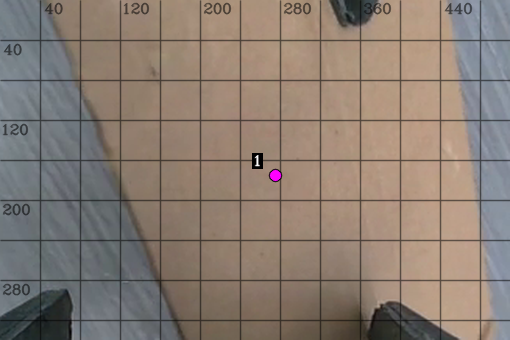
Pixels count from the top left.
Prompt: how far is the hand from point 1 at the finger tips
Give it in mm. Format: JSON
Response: {"estimate_mm": 40}

